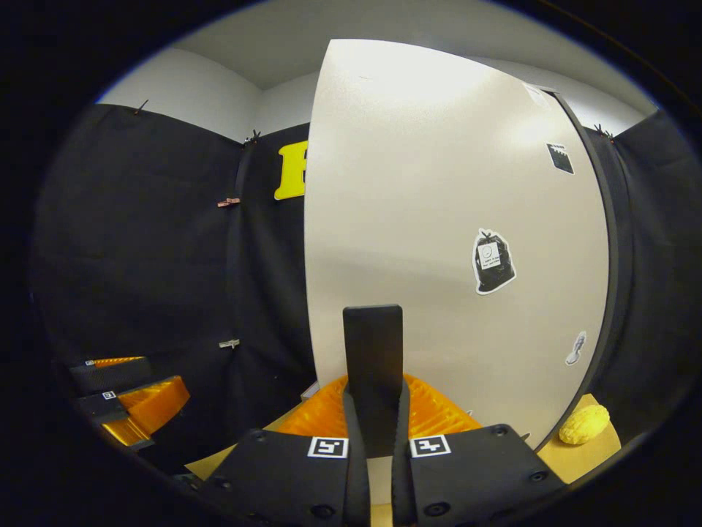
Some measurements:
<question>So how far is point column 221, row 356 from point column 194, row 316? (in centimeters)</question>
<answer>Approx. 22.4 cm</answer>
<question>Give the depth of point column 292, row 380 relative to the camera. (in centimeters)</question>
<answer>Approx. 81.5 cm</answer>
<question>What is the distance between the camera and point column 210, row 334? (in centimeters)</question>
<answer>Approx. 82.5 cm</answer>
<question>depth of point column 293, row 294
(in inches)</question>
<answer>Approx. 31.9 in</answer>
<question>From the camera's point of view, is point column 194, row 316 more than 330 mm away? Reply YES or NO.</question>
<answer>YES</answer>
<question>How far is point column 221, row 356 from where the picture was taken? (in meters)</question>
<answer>Approx. 0.827 m</answer>
